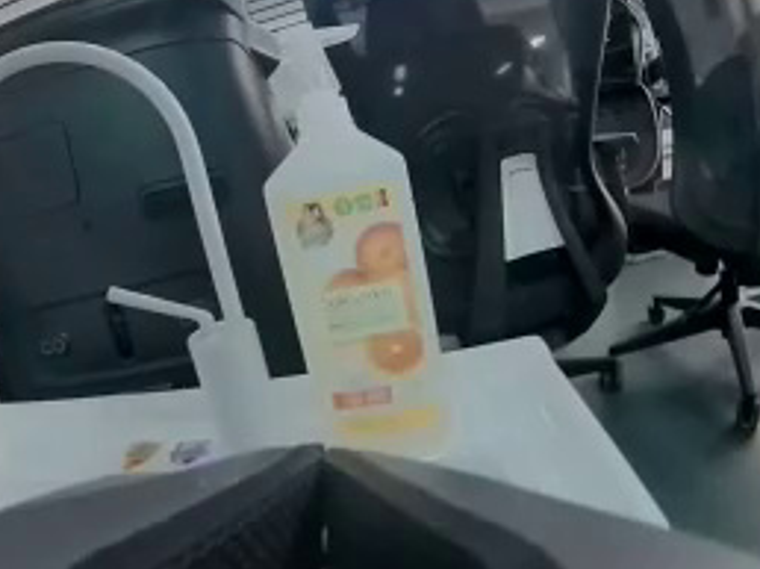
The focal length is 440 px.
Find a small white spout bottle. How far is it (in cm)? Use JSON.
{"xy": [340, 199], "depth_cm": 28.1}
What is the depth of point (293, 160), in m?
0.292
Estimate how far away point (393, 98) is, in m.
0.669
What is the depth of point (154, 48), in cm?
55.8
